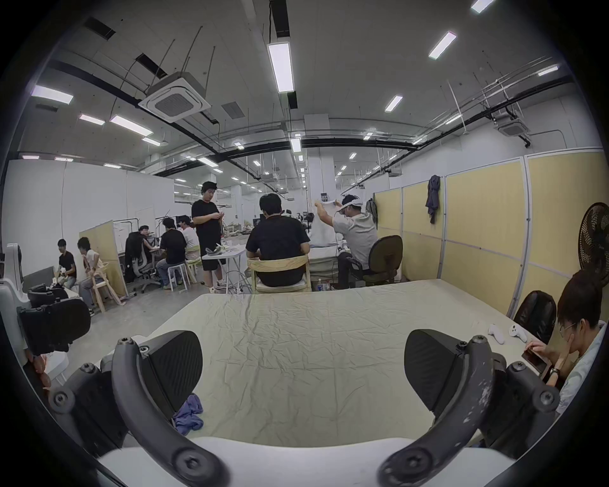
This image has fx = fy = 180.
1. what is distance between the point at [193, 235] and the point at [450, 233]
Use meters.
3.98 m
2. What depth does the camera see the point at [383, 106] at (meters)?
5.19 m
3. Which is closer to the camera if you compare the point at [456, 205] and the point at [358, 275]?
the point at [456, 205]
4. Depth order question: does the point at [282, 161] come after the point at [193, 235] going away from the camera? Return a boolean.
true
